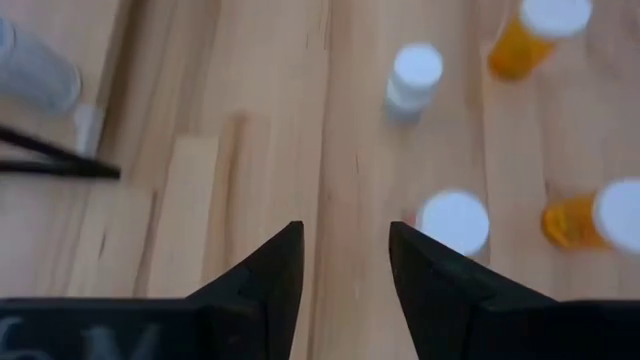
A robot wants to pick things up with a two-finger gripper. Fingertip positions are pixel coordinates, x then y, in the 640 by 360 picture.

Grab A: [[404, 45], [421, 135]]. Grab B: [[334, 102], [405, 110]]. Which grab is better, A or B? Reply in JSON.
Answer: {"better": "A", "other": "finger_hits_object"}

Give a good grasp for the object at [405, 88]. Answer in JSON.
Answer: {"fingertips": [[375, 77], [444, 102]]}

